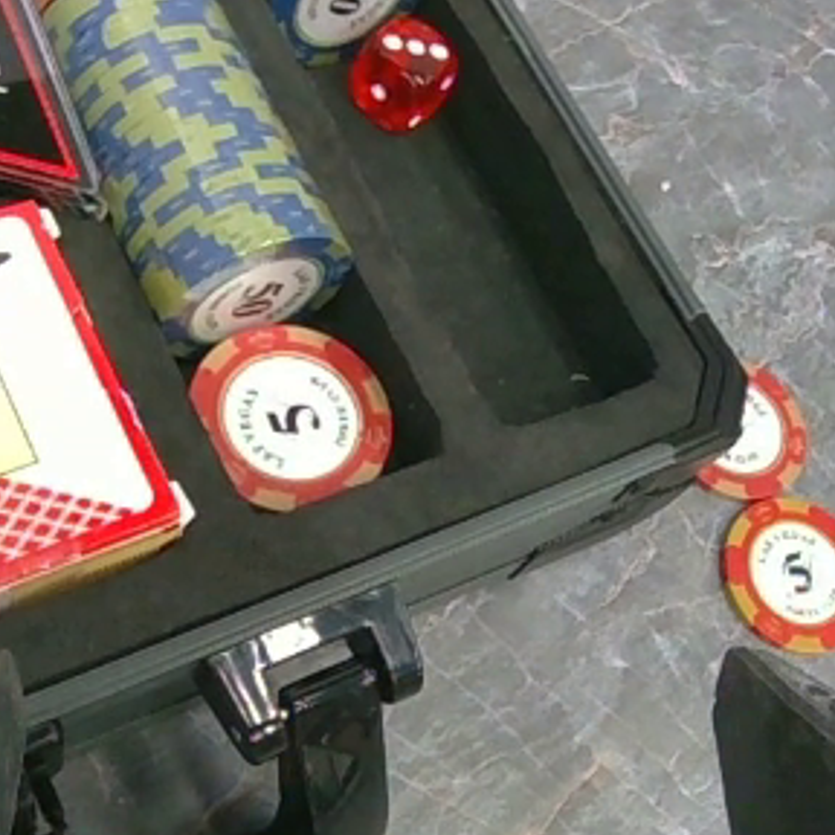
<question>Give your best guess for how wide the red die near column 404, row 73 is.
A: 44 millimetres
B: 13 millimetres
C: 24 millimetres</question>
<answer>C: 24 millimetres</answer>
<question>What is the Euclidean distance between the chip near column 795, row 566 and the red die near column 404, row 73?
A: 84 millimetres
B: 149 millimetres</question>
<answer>B: 149 millimetres</answer>
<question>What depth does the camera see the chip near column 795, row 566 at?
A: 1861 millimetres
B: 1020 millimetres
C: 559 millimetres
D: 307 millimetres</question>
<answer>D: 307 millimetres</answer>
